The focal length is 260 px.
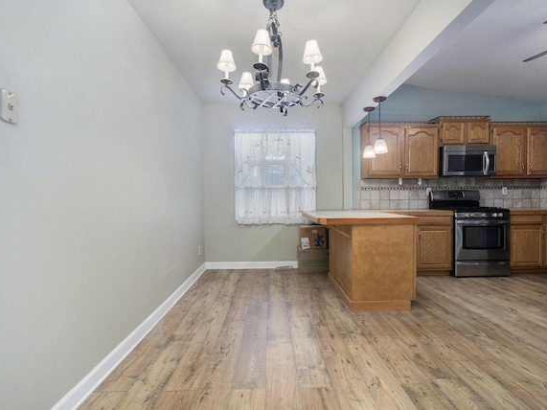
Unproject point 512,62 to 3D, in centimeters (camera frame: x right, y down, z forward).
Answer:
(283, -168, 304)

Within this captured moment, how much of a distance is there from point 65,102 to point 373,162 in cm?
353

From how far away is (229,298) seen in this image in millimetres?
2883

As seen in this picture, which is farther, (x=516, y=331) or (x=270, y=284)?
(x=270, y=284)

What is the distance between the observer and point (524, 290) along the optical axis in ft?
9.74

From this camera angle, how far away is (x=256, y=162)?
4.04m

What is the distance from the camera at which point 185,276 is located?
10.4ft

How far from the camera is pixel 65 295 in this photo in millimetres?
1363

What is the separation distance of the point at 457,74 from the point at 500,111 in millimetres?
1321

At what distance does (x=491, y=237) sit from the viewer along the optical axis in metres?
3.52

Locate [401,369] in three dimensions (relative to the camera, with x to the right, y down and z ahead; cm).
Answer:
(80, 102, 163)

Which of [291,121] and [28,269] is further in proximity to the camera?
[291,121]

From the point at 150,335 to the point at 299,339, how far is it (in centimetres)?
117

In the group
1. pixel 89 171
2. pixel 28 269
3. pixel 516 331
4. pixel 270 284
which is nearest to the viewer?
pixel 28 269

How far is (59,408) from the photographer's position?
1.31 meters

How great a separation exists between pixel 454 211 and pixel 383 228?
6.02ft

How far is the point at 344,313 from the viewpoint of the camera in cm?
244

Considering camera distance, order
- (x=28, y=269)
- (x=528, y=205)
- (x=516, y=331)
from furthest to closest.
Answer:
(x=528, y=205)
(x=516, y=331)
(x=28, y=269)

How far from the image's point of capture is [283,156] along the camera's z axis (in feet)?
13.3

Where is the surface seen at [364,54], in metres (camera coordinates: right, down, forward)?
(0.94, -1.55, 2.70)

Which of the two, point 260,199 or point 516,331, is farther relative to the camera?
point 260,199

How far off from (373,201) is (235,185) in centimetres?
217

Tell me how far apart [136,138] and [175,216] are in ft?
3.39
